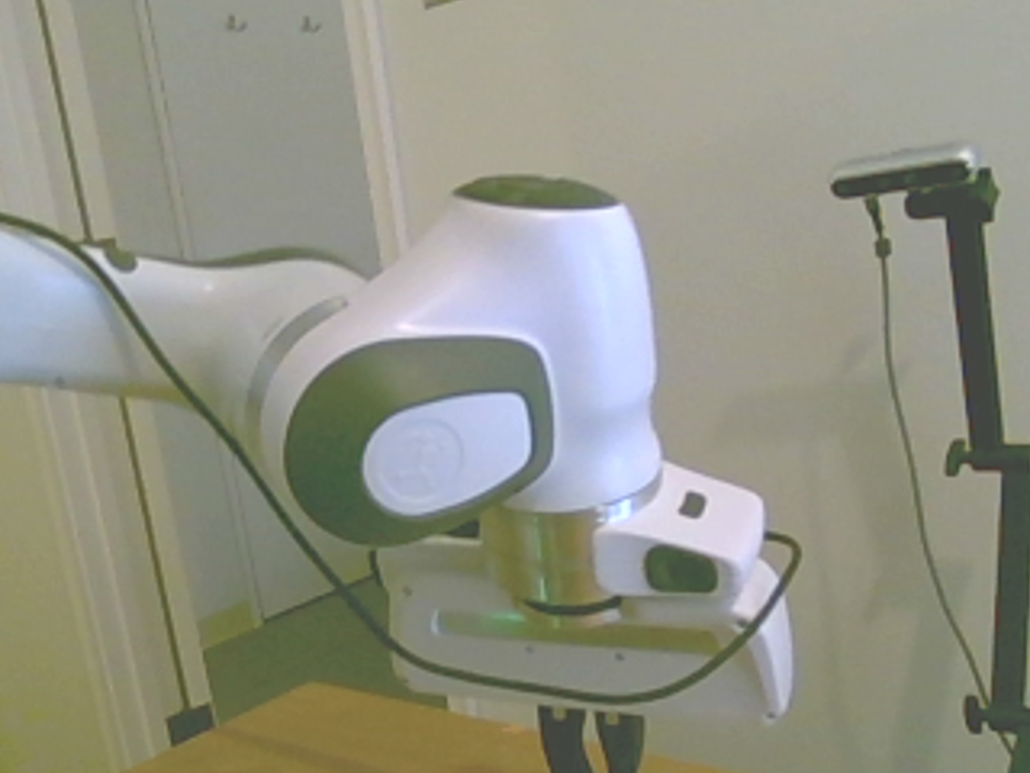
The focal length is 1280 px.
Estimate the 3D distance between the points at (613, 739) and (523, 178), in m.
0.277
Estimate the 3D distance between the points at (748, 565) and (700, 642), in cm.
5.7
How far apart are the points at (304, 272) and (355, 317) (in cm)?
7.8
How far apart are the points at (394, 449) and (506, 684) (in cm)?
19.2
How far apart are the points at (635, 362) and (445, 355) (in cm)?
9.0
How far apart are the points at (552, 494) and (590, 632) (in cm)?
9.2
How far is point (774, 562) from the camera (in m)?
0.591
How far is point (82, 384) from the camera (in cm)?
54.4
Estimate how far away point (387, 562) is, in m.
0.639
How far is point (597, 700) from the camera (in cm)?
62.2
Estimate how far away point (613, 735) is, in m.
0.638
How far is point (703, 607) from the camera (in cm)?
56.4
